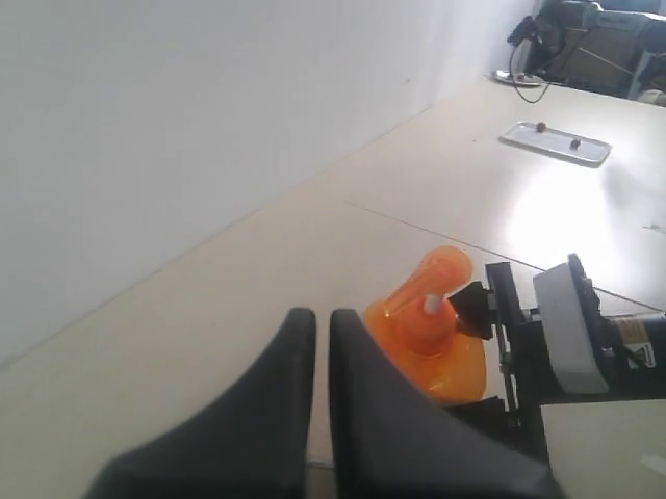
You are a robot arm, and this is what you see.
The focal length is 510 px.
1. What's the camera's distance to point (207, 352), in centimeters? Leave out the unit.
62.5
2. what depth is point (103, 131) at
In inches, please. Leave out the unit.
21.9
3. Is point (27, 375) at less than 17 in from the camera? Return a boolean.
False
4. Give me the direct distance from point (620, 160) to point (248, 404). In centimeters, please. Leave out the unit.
130.6
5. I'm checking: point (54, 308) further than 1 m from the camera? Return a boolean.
False
